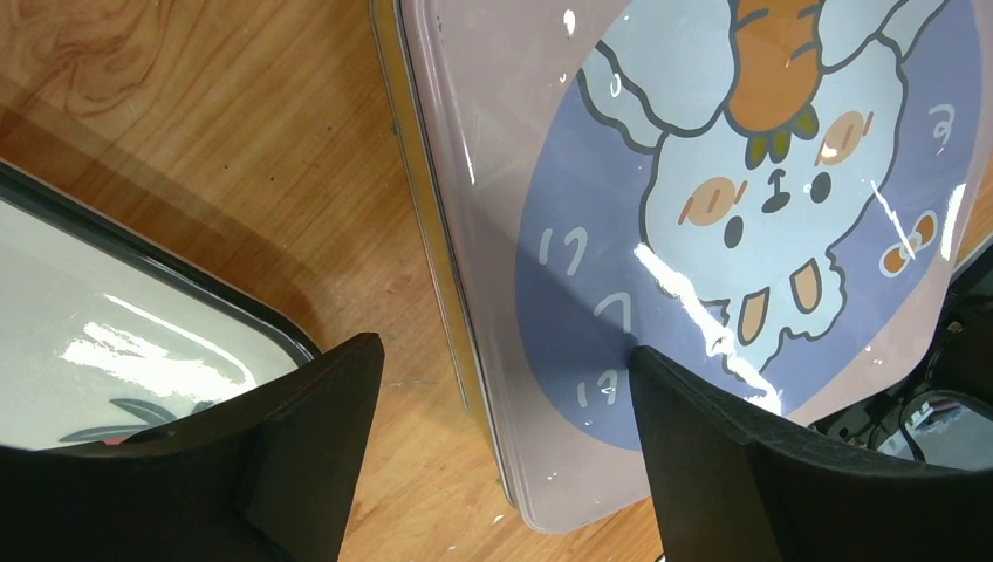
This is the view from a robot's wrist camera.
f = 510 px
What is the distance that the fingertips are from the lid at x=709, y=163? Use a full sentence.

From the end effector fingertips to the lid at x=709, y=163 it is 7.5 centimeters.

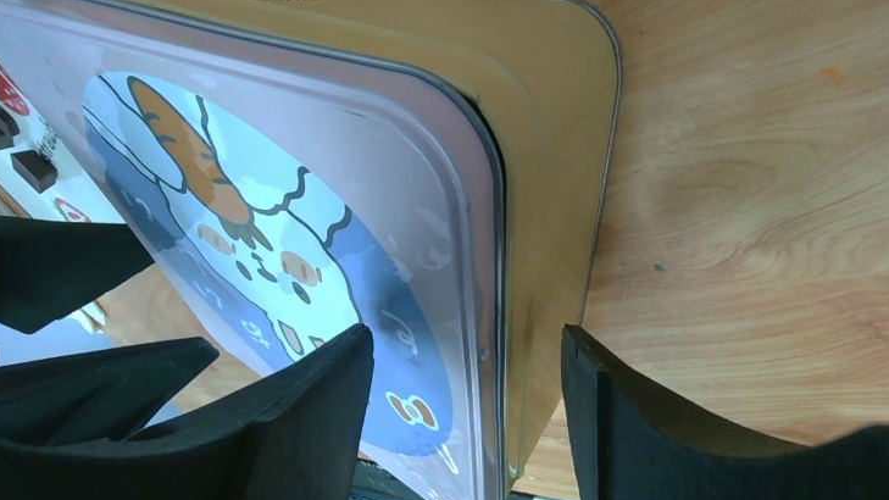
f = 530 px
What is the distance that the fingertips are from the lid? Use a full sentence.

From the end effector fingertips to the lid it is 6.6 centimeters.

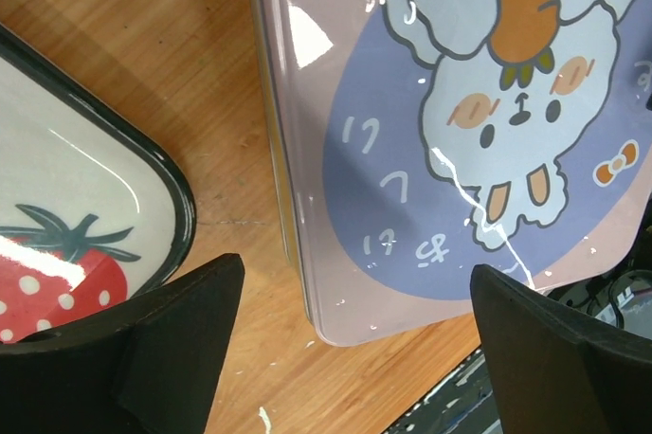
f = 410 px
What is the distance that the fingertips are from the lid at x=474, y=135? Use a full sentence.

From the end effector fingertips to the lid at x=474, y=135 it is 6.8 centimeters.

